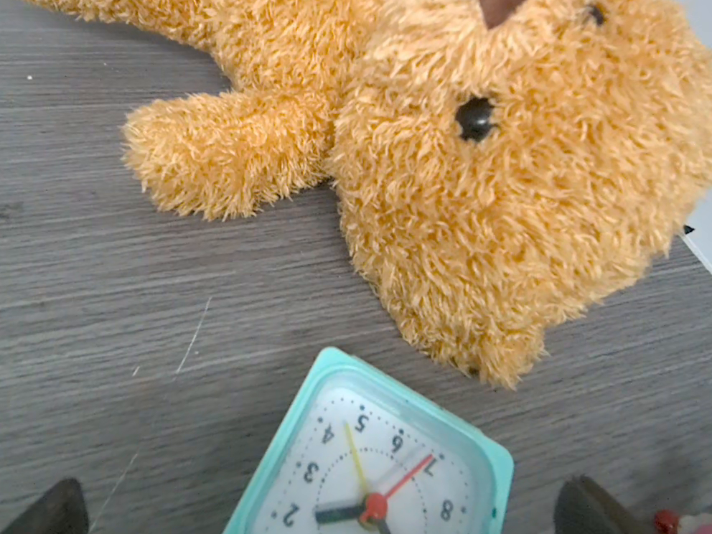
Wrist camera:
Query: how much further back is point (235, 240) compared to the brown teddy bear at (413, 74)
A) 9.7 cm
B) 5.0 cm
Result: B
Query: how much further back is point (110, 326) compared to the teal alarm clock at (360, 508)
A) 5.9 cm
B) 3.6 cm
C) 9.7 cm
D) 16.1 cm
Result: B
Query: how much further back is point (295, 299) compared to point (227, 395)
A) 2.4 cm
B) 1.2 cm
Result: A
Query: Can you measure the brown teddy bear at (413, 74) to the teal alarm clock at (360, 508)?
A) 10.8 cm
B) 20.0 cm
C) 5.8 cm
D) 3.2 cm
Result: A
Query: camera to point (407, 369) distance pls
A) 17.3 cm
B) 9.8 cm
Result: A
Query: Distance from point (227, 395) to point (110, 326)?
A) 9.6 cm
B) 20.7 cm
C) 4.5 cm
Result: C
